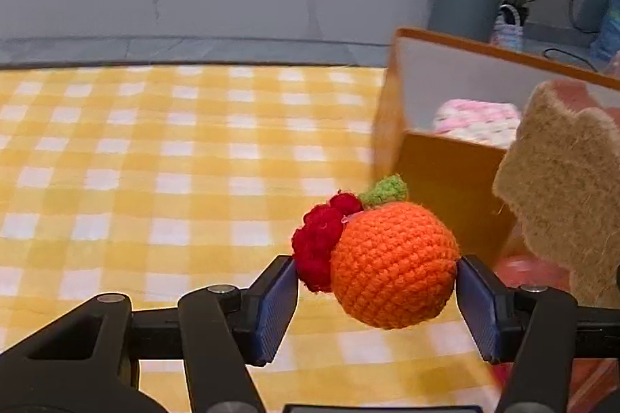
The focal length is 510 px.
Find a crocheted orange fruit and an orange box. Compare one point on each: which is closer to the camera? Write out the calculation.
Crocheted orange fruit: pixel (393, 258), depth ≈ 13.5 cm
Orange box: pixel (446, 173), depth ≈ 34.3 cm
Compare the depths: 13.5 < 34.3
Closer to the camera: crocheted orange fruit
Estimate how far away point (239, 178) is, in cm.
43.2
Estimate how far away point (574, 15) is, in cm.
255.0
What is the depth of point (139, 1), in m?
1.524
